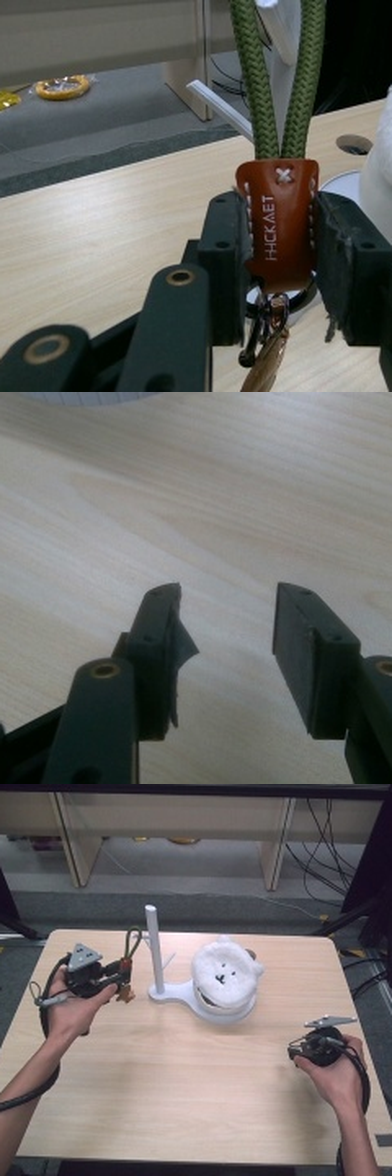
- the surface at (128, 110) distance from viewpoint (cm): 192
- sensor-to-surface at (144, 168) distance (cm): 41
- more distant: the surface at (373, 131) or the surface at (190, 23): surface at (190, 23)
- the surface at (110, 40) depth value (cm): 141
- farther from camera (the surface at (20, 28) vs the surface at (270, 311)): surface at (20, 28)
